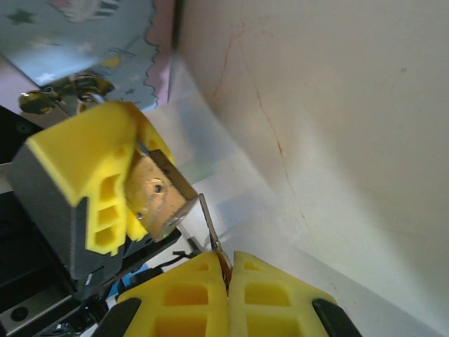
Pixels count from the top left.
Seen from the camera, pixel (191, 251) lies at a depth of 0.543 m.
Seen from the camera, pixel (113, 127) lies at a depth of 0.103 m.
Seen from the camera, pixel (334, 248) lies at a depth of 0.078 m.
